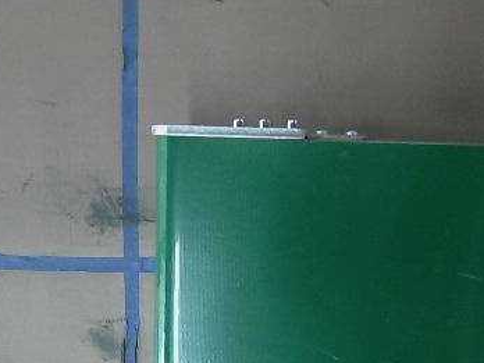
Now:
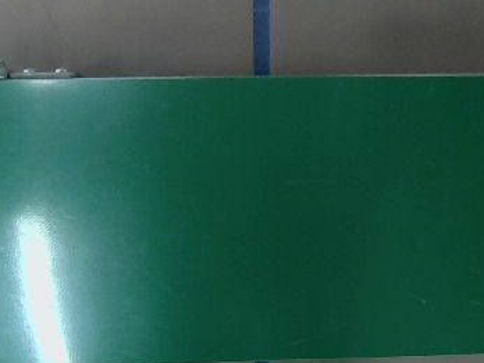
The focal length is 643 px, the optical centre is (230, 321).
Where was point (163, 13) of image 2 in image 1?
[429, 78]
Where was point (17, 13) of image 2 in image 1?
[290, 74]
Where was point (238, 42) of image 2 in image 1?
out of view
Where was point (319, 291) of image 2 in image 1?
out of view
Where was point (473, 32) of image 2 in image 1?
out of view
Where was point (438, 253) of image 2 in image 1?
out of view
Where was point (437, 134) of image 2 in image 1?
out of view
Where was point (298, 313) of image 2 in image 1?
out of view
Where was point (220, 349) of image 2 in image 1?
out of view
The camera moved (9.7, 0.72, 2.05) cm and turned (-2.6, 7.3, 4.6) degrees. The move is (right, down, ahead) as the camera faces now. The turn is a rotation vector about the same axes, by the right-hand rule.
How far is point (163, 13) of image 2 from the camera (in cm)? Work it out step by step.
Match in image 1: (429, 78)
Lens distortion: small
Corrected for the turn = (429, 78) rotated by (2.6, -7.3, -4.6) degrees = (324, 40)
Parallax in x = 324 - 163 = 161 px
Pixels from centre = 324 - 230 = 94 px
Depth = (focal length × move right - pixels from centre × move ahead) / parallax = (643 × 9.7 - 94 × 2.05) / 161 = (6237.1 - 192.7) / 161 = 6044.4 / 161 = 37.5 cm
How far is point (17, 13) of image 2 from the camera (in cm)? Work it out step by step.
Match in image 1: (290, 74)
Lens distortion: small
Corrected for the turn = (290, 74) rotated by (2.6, -7.3, -4.6) degrees = (187, 40)
Parallax in x = 187 - 17 = 170 px
Pixels from centre = 187 - 230 = -43 px
Depth = (focal length × move right - pixels from centre × move ahead) / parallax = (643 × 9.7 - (-43) × 2.05) / 170 = (6237.1 - (-88.15)) / 170 = 6325.25 / 170 = 37.2 cm
